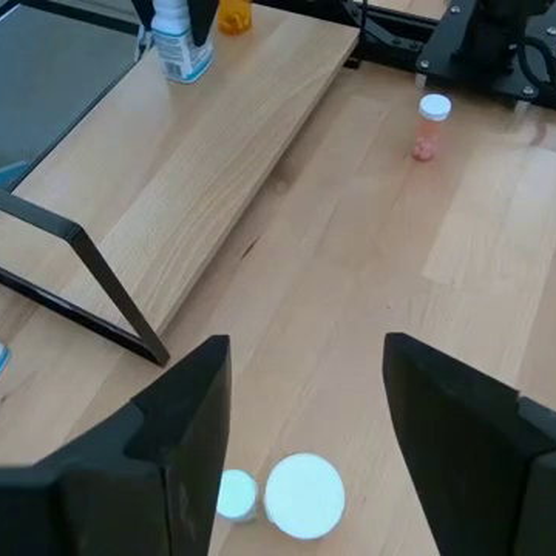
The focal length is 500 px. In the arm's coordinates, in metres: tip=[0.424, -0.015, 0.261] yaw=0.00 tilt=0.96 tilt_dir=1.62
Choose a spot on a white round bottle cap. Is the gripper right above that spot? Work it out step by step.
White round bottle cap: pixel (303, 491)
Spot straight below the gripper: (306, 514)
Gap right in the picture ≈ -0.002 m
Gap up in the picture ≈ 0.012 m
Picture right, in the arm's axes = (cos(yaw), sin(yaw)) = (cos(0.00), sin(0.00)) = (1.000, 0.000)
Picture up, in the arm's axes = (-sin(yaw), cos(yaw)) = (0.000, 1.000)
Move = gap right × picture right + gap up × picture up = -0.002 × (1.000, 0.000) + 0.012 × (0.000, 1.000) = (-0.002, 0.012) m
New position = tip + move = (0.424, -0.015) + (-0.002, 0.012) = (0.422, -0.003) m
Distance to move = √((-0.002)² + 0.012²) = 0.012 m
Lined up (within 0.02 m)? 0.012 < 0.02, so yes
